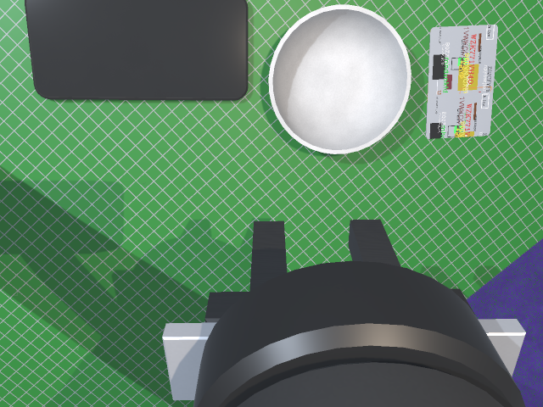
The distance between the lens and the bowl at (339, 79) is 35.5 centimetres.
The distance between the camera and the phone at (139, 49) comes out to 33.3 centimetres.
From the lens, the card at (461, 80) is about 36.6 centimetres away.
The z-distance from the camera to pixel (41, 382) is 40.2 centimetres.
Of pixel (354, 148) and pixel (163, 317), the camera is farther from pixel (163, 317).
